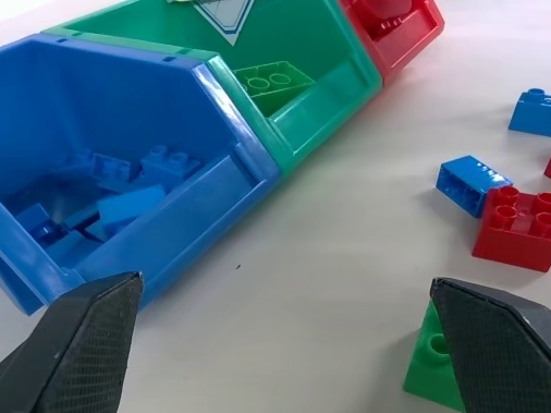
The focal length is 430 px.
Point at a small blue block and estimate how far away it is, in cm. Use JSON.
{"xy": [545, 114], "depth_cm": 26.9}
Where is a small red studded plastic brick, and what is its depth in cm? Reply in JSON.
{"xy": [521, 233], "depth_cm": 18.7}
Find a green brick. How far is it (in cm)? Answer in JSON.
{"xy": [430, 380], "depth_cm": 14.6}
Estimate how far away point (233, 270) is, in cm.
21.4
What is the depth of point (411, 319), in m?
0.183
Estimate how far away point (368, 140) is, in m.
0.290
